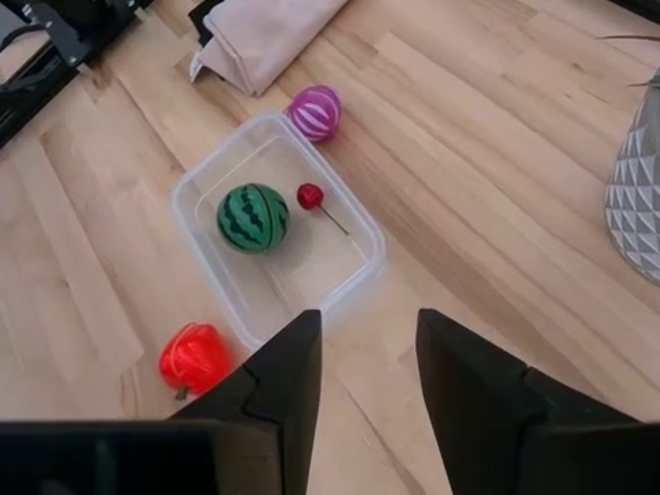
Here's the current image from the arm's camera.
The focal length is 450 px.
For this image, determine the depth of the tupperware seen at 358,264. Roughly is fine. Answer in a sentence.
Looking through the camera, the tupperware seen at 358,264 is about 38 cm away.

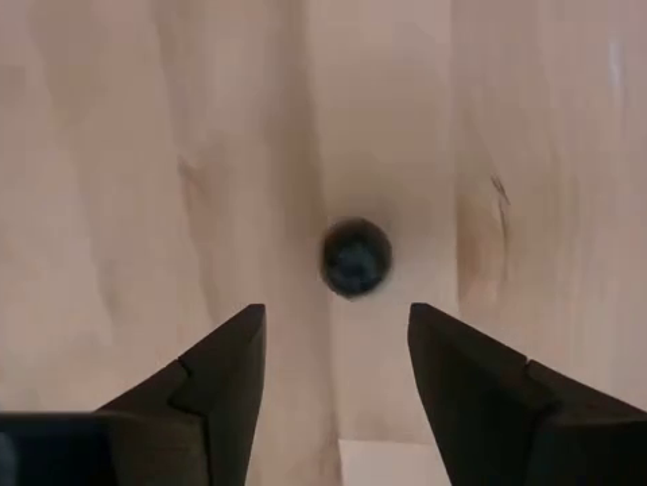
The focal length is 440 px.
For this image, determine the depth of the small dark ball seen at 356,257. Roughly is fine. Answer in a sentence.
Looking through the camera, the small dark ball seen at 356,257 is about 13 cm away.

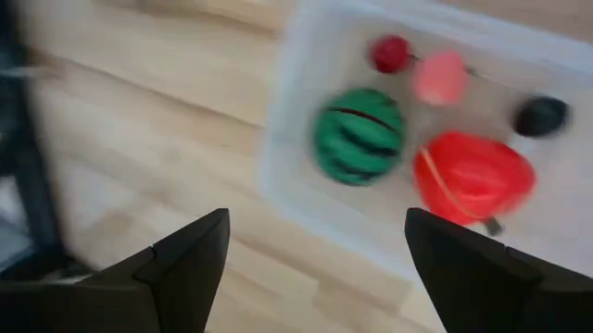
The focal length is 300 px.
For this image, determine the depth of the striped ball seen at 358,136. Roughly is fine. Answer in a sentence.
Looking through the camera, the striped ball seen at 358,136 is about 17 cm away.

